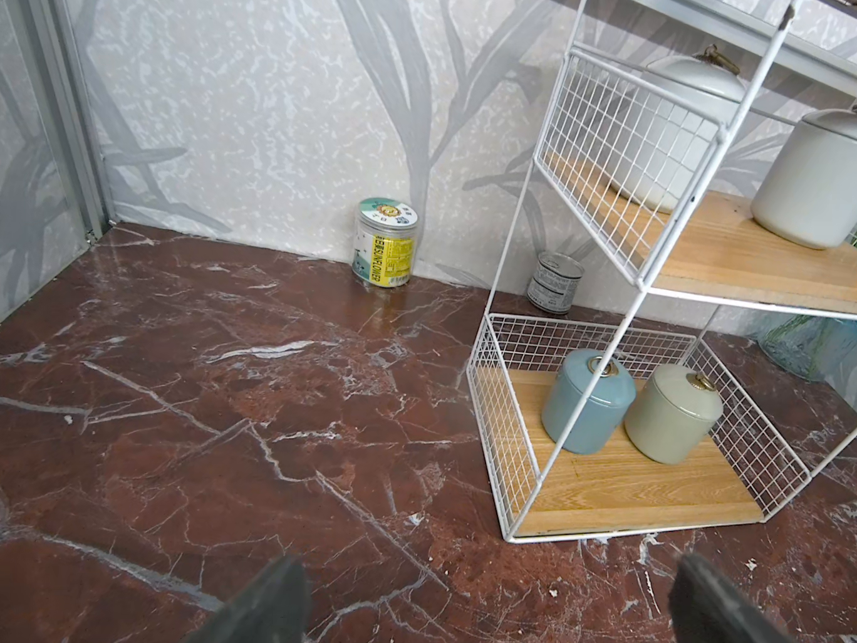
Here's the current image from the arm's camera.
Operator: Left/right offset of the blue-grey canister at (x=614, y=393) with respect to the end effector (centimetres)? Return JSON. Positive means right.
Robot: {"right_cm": 11.9}
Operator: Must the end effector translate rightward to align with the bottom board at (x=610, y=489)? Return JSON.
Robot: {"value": true}
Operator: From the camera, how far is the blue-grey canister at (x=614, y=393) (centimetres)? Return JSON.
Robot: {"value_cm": 39.7}
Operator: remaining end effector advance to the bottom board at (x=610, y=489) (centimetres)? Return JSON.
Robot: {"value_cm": 24.5}
